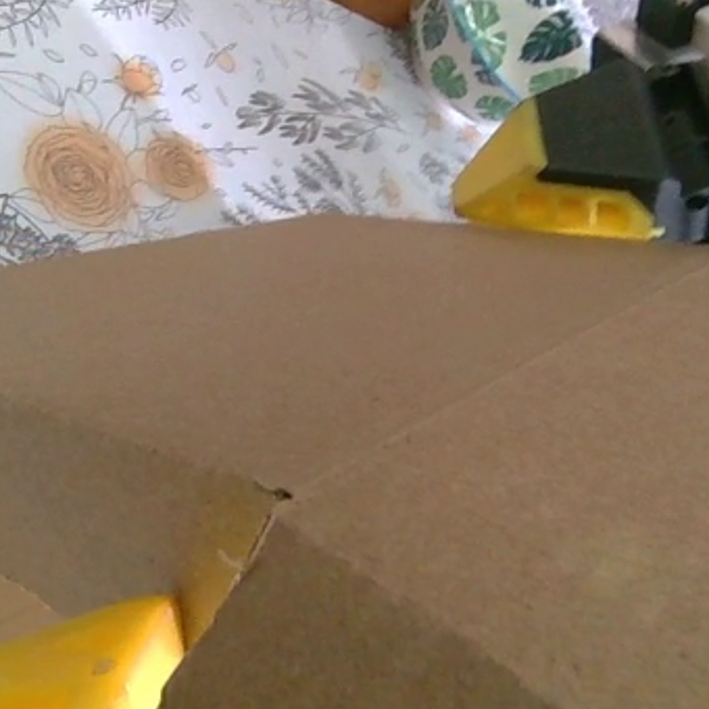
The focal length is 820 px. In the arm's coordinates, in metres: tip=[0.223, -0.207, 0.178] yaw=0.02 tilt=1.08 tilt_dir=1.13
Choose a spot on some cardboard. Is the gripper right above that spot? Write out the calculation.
Cardboard: at (507, 478)
Where the gripper would land: (337, 630)
Error right in the image ≈ 0.006 m
Error up in the image ≈ 0.014 m
Image right, in the arm's axes = (cos(yaw), sin(yaw)) = (cos(0.02), sin(0.02)) = (1.000, 0.020)
Image up, in the arm's axes = (-sin(yaw), cos(yaw)) = (-0.020, 1.000)
Move = error right × image right + error up × image up = 0.006 × (1.000, 0.020) + 0.014 × (-0.020, 1.000) = (0.006, 0.014) m
New position = tip + move = (0.223, -0.207) + (0.006, 0.014) = (0.229, -0.193) m
Distance to move = √(0.006² + 0.014²) = 0.015 m
Lined up (within 0.02 m)? 0.015 < 0.02, so yes
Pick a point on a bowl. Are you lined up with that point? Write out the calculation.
Bowl: at (470, 38)
Where the gripper would land: (337, 630)
Error right in the image ≈ 0.168 m
Error up in the image ≈ 0.282 m
Image right, in the arm's axes = (cos(yaw), sin(yaw)) = (cos(0.02), sin(0.02)) = (1.000, 0.020)
Image up, in the arm's axes = (-sin(yaw), cos(yaw)) = (-0.020, 1.000)
Move = error right × image right + error up × image up = 0.168 × (1.000, 0.020) + 0.282 × (-0.020, 1.000) = (0.162, 0.285) m
New position = tip + move = (0.223, -0.207) + (0.162, 0.285) = (0.385, 0.078) m
Distance to move = √(0.162² + 0.285²) = 0.328 m
Lined up (within 0.02 m)? 0.328 ≥ 0.02, so no
